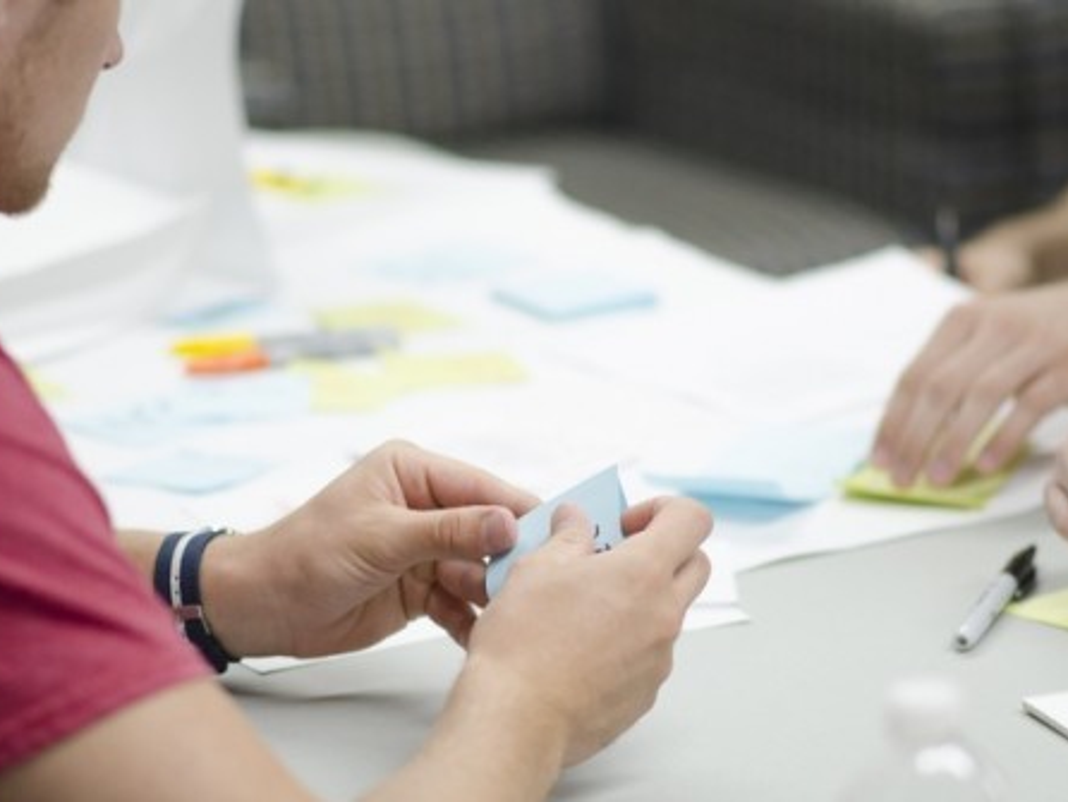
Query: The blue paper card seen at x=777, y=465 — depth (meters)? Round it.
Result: ~1.7 metres
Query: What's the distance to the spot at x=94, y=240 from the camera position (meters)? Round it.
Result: ~1.9 metres
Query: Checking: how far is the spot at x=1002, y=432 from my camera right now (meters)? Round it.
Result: ~1.7 metres
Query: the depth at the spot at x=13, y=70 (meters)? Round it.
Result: ~1.3 metres
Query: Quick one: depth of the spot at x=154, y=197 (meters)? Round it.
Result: ~2.0 metres
